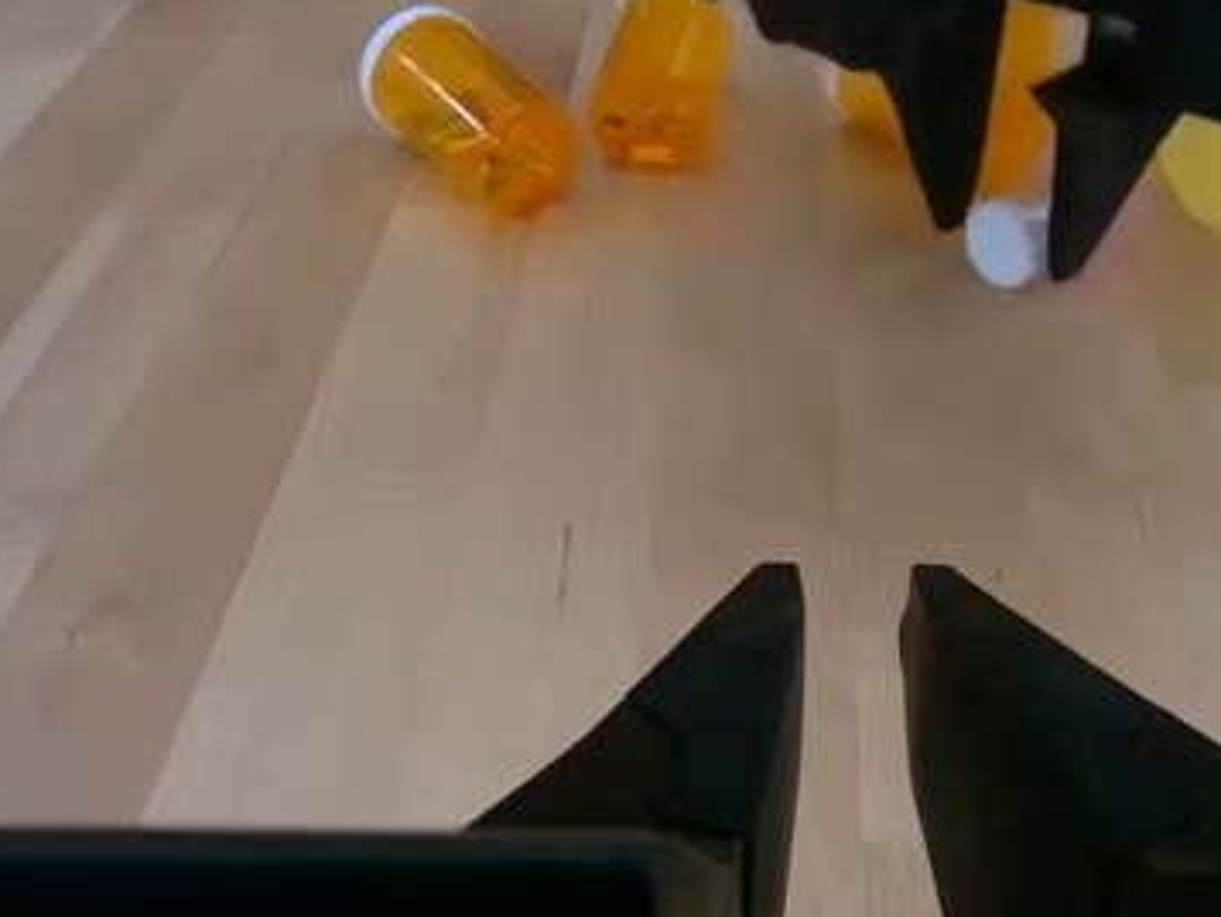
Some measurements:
<question>Would a 0.019 meters slot accommodate the orange bottle at x=453, y=97 widthwise?</question>
<answer>no</answer>
<question>How much does the orange bottle at x=453, y=97 measure along its longest side, in meters?</question>
<answer>0.080 meters</answer>
